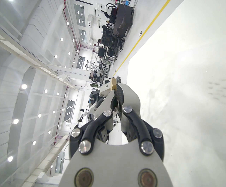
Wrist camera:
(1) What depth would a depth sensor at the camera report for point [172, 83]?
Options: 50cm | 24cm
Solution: 24cm
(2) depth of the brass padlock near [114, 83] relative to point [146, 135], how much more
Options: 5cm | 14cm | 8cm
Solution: 8cm
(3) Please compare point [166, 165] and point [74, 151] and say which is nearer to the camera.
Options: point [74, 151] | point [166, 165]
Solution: point [74, 151]
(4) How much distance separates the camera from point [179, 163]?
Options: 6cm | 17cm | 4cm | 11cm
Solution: 17cm
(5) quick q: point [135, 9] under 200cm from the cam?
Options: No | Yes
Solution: No
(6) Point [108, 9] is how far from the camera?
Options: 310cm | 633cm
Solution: 310cm
